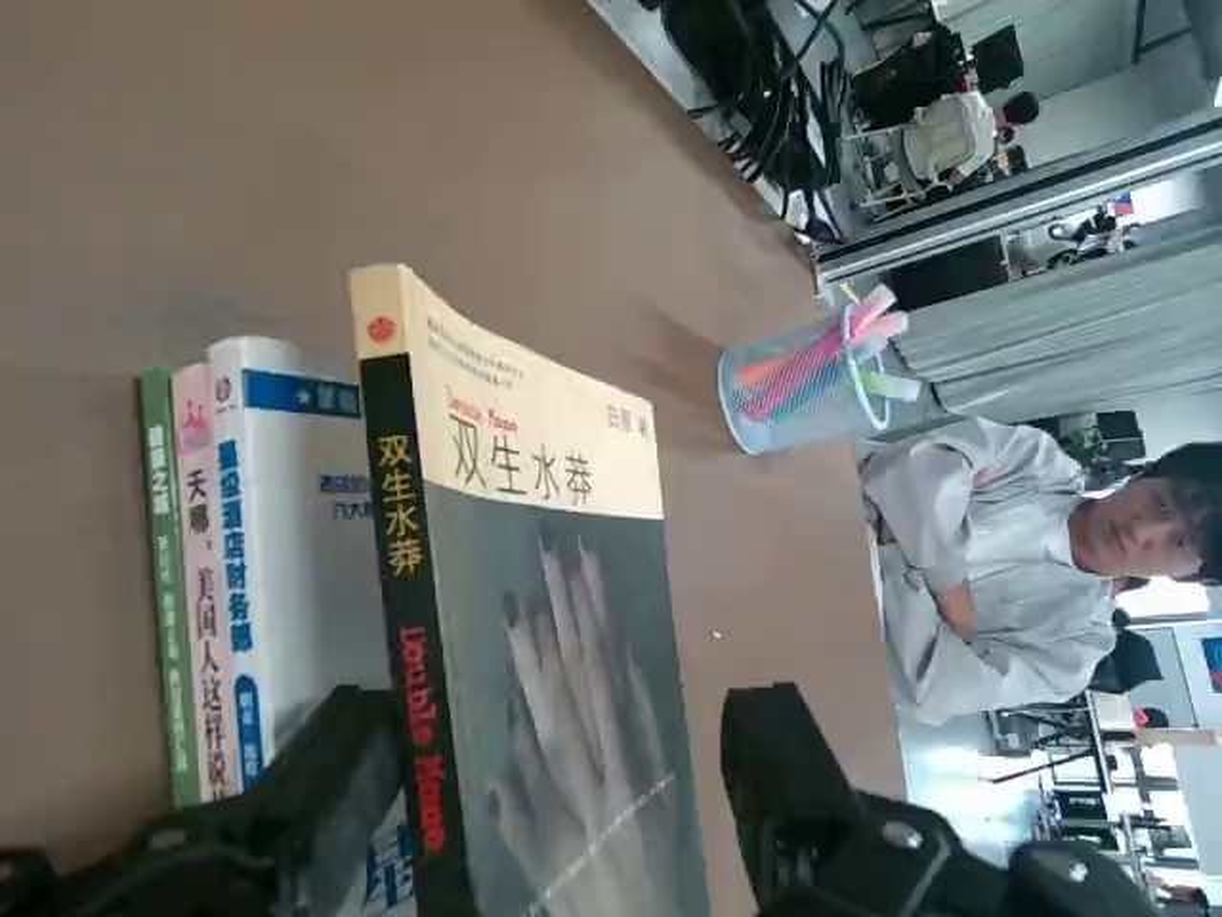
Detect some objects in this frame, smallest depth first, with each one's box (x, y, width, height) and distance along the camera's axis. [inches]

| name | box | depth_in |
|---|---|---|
| white and blue book | [208, 336, 208, 581] | 6.9 |
| pink book | [172, 363, 69, 439] | 7.2 |
| green book | [139, 369, 63, 439] | 7.5 |
| mesh pen holder | [718, 302, 172, 153] | 19.4 |
| black cable bundle | [663, 0, 183, 220] | 26.6 |
| white chair | [840, 103, 138, 111] | 178.9 |
| gray curtain | [897, 225, 325, 197] | 190.9 |

